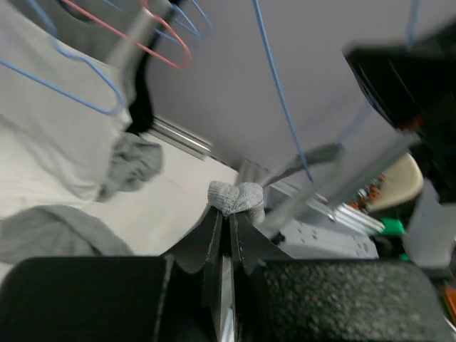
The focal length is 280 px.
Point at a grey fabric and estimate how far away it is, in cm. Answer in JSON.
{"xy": [230, 199], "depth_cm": 13.0}
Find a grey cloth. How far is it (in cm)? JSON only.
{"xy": [45, 231], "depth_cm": 42.2}
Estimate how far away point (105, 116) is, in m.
0.437
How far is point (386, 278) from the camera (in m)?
0.032
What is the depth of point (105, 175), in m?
0.517
